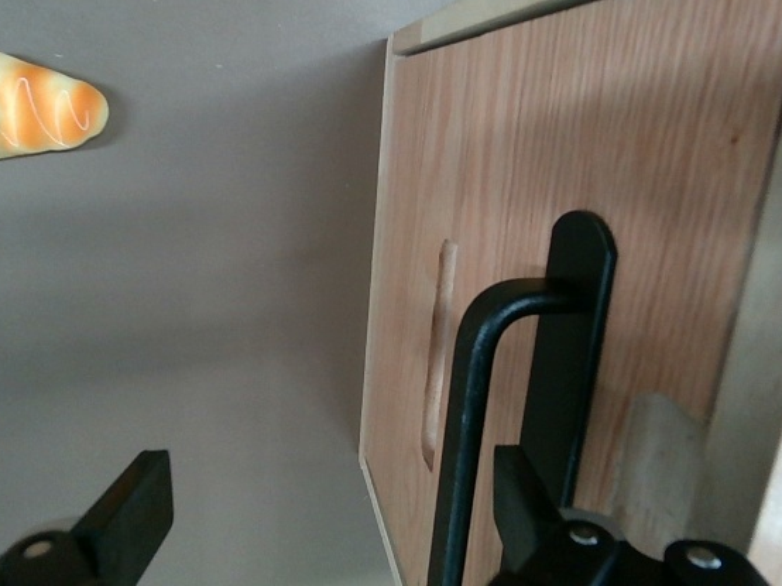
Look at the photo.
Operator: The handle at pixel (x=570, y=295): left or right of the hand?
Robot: Pretty sure it's right.
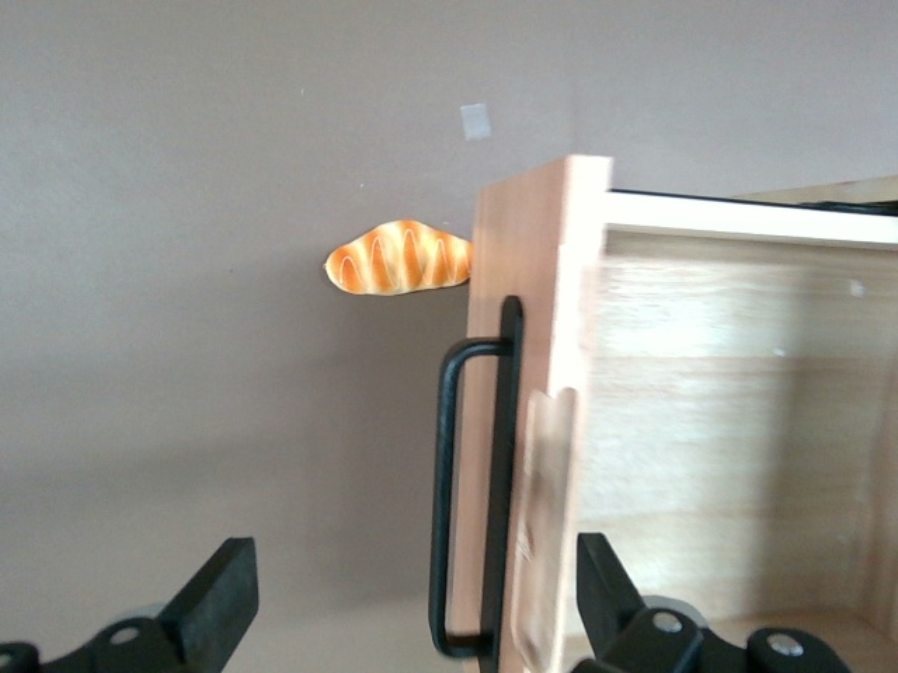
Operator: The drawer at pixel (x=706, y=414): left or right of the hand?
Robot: Pretty sure it's right.
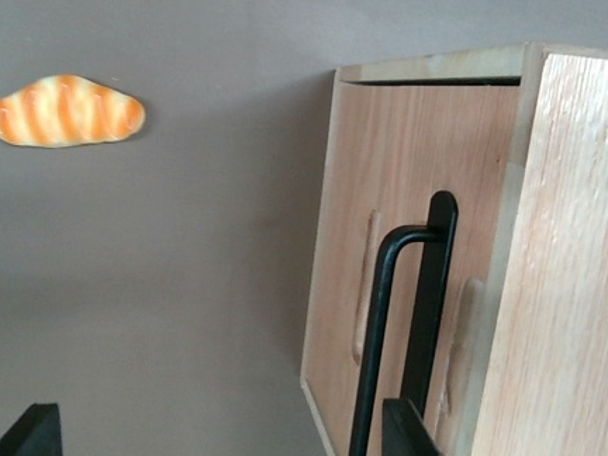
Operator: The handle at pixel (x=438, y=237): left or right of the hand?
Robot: Pretty sure it's right.
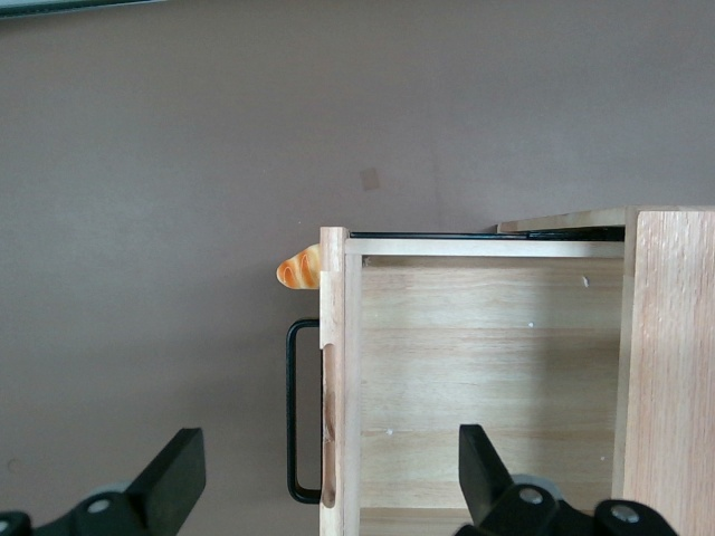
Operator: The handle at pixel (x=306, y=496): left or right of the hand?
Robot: Pretty sure it's left.
